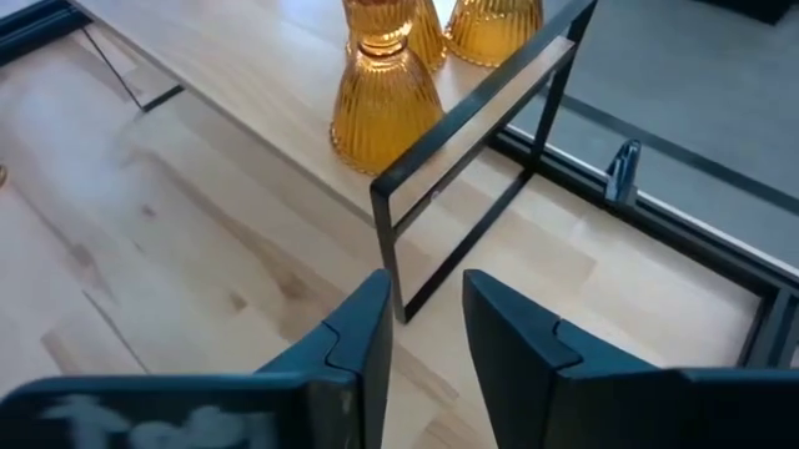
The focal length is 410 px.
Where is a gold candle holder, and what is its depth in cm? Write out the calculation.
Pixel: (387, 111)
Endpoints: (340, 87), (433, 87)
Size in the image = 433 − 340 = 93 px
True size ≈ 4.9 cm
Distance = focal length × true size ÷ size in the image = 410 × 4.9 ÷ 93 = 21.6 cm
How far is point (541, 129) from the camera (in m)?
0.355
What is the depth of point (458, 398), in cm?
29.6
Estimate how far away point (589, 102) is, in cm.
166.2
